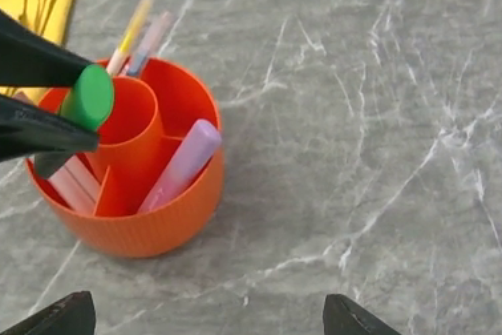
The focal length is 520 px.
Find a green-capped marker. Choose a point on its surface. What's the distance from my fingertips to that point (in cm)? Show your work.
Where the fingertips would meet: at (205, 305), depth ≈ 14.9 cm
Green-capped marker: at (88, 104), depth ≈ 22.1 cm
Ahead = object depth − fingertip depth = 22.1 − 14.9 = 7.2 cm
Right of the fingertips ≈ -5.2 cm
Down from the fingertips ≈ -7.6 cm
Straight-line distance = √(ahead² + right² + down²) = √(7.2² + (-5.2)² + (-7.6)²) = 11.7 cm
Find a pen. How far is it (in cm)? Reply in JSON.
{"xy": [126, 40], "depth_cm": 40.4}
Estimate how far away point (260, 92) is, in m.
0.522
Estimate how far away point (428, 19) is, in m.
0.554
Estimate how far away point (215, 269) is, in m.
0.443
